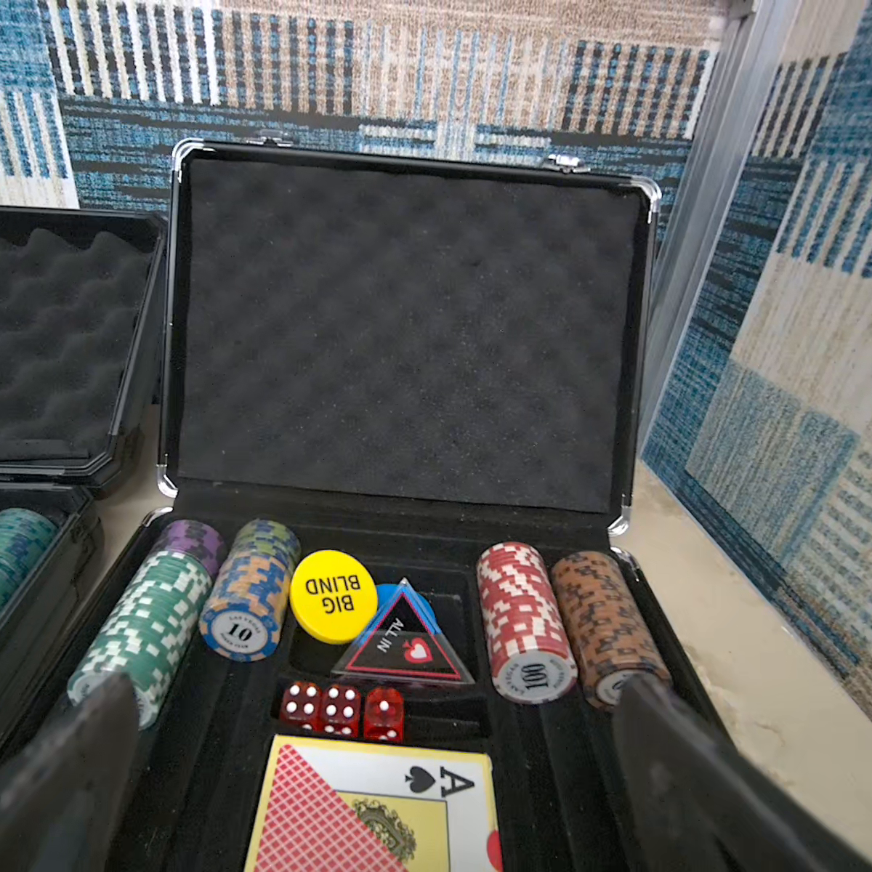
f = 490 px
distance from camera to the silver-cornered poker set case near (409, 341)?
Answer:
31.9cm.
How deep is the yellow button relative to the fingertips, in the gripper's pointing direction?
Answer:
13.9cm.
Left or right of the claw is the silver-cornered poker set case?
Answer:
Right.
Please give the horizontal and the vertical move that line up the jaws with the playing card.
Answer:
0.5cm to the left; 11.9cm down.
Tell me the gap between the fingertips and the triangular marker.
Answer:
16.7cm.
